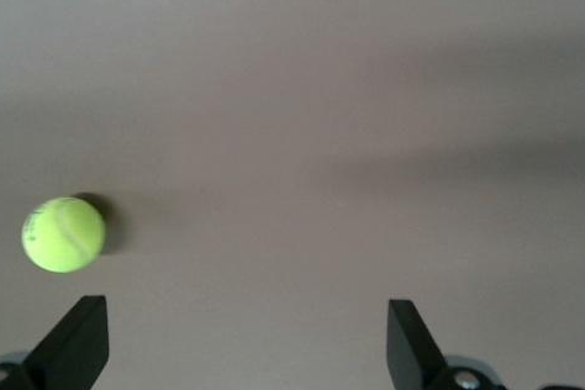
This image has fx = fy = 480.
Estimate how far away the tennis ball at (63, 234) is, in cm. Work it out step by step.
True size ≈ 6.1 cm
Edges: (63, 198), (63, 272)
Apparent size = 272 − 198 = 74 px
Distance = focal length × true size ÷ apparent size = 480 × 6.1 ÷ 74 = 39.6 cm
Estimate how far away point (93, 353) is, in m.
0.140
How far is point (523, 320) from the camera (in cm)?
41.9
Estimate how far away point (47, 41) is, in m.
0.406
